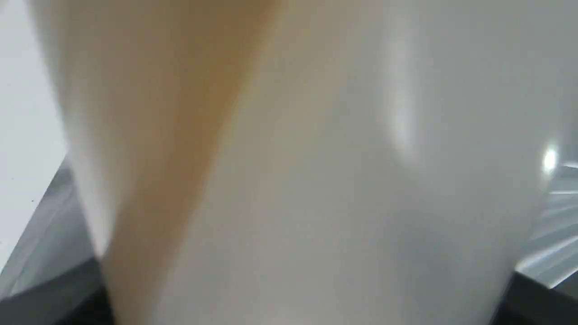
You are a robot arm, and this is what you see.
From the camera's point of view, is the spot at (34,225) or the spot at (10,46) farther away? -> the spot at (34,225)
How far is the spot at (32,197) from me, looking through this camera (centimeters)? -> approx. 39.1 cm
Distance of the spot at (38,150) from the lens (centimeters)? -> approx. 35.8 cm
How much distance lies between the spot at (56,146) and the spot at (38,150), point to point (centimeters)? -> approx. 2.0 cm
how far apart the spot at (10,46) and the spot at (34,225)
Measure in centimeters. -> approx. 23.1 cm
From the viewpoint of this shot, is the spot at (2,276) under 70 cm away? -> yep
